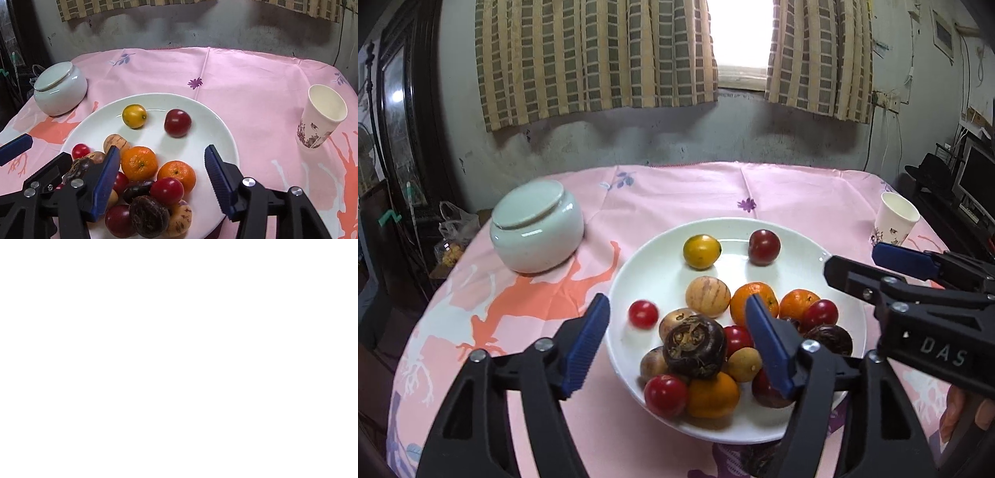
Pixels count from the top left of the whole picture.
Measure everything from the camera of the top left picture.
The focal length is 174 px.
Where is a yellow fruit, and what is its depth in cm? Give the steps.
Location: (134, 116)
Endpoints: (125, 106), (143, 124)
Span in the image = √((143 − 125)² + (124 − 106)²) = 25 px
True span ≈ 4.0 cm
Depth = focal length × true span ÷ span in the image = 174 × 4.0 ÷ 25 = 27.8 cm
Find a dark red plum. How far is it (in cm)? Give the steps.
Location: (178, 123)
Endpoints: (174, 137), (180, 109)
Span in the image = √((180 − 174)² + (137 − 109)²) = 29 px
True span ≈ 4.2 cm
Depth = focal length × true span ÷ span in the image = 174 × 4.2 ÷ 29 = 25.2 cm
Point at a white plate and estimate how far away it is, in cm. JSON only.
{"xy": [194, 146], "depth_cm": 24.0}
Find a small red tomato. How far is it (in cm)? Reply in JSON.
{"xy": [80, 151], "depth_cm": 22.9}
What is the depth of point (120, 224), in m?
0.141
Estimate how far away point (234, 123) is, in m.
0.260
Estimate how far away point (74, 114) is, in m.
0.334
